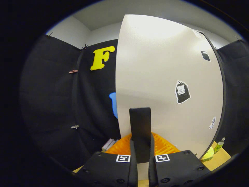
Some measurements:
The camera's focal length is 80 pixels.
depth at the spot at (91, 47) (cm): 83.0
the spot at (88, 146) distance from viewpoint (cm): 76.6
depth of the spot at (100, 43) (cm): 79.4
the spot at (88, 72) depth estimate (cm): 81.8
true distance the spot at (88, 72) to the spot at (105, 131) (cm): 71.7
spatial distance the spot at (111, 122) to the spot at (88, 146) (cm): 53.0
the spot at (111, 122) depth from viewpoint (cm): 77.4
